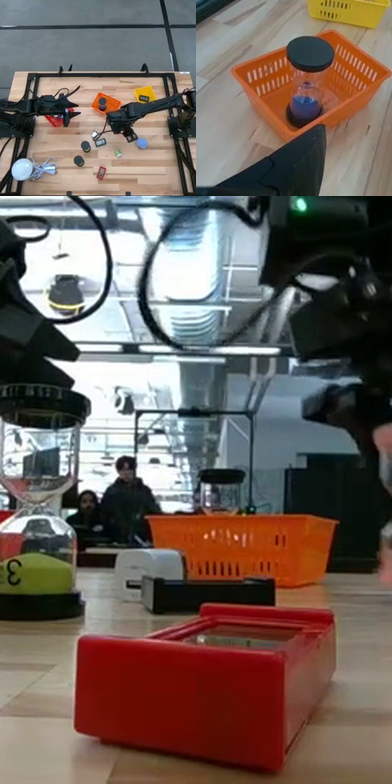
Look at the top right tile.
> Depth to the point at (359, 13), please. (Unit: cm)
Roughly 44.2 cm.
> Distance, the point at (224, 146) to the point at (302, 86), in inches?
roughly 4.2 in
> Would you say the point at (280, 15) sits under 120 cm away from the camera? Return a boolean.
True
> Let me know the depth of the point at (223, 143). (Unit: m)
Maybe 0.302 m.
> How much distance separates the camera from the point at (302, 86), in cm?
Roughly 27.2 cm from the viewpoint.
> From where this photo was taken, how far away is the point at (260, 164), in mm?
Approximately 73 mm.
